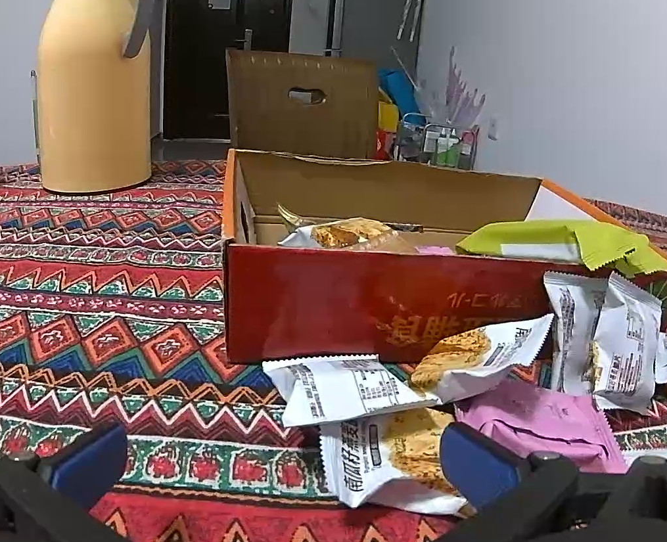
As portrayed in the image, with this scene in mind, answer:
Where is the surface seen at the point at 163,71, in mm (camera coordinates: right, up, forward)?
(-1564, 1916, 4200)

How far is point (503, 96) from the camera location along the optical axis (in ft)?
5.87

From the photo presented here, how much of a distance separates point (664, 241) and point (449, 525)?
66.5cm

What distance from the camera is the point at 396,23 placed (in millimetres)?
2744

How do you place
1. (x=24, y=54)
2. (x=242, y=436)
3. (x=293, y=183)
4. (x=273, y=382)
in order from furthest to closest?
1. (x=24, y=54)
2. (x=293, y=183)
3. (x=273, y=382)
4. (x=242, y=436)

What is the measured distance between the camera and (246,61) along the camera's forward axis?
106.4 cm

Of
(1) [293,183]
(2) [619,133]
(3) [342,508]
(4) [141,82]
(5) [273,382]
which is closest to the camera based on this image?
(3) [342,508]

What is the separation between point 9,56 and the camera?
81.58 inches

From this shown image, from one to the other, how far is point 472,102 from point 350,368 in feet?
6.97

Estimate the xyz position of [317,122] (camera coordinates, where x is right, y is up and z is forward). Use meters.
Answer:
(-0.035, 0.358, 1.151)

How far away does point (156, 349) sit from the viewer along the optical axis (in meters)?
0.26

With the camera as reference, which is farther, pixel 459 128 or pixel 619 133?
pixel 459 128

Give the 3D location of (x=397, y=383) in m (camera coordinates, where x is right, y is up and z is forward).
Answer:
(0.028, -0.048, 0.208)

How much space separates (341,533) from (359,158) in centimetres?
111.7

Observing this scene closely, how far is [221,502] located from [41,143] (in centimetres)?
49.3

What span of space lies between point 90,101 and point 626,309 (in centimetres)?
51.5

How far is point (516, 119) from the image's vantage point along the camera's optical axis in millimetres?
1703

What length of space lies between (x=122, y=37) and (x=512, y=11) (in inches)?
67.55

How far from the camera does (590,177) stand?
126.8cm

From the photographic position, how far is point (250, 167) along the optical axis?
42.5cm

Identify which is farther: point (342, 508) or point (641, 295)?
point (641, 295)

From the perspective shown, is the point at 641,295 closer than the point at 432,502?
No

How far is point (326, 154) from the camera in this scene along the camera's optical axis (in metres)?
1.18
